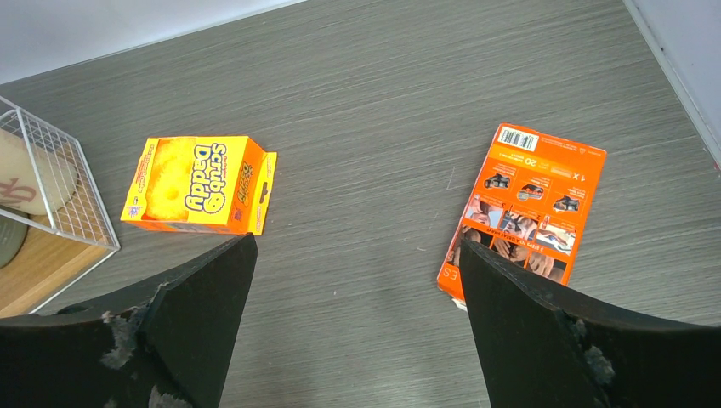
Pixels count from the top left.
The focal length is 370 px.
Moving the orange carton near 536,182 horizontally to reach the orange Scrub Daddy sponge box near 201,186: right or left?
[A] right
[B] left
B
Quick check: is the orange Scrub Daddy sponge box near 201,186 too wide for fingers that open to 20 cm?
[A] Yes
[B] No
B
